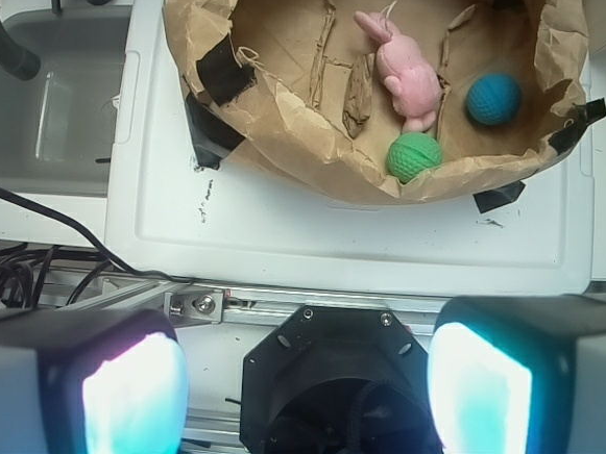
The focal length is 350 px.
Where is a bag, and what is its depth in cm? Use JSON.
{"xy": [291, 120], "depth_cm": 16.4}
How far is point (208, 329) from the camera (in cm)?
28.3
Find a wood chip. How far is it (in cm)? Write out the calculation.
Location: (358, 101)
Edges: (354, 139), (362, 55)
Size in pixels = sqrt((362 - 354)^2 + (139 - 55)^2) = 84 px
Physical size ≈ 6.5 cm
Depth = focal length * physical size / size in pixels = 350 * 6.5 / 84 = 27.1 cm
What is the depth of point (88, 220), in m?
0.293
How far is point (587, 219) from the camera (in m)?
0.275
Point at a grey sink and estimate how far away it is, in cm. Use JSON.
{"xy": [50, 101], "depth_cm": 36.2}
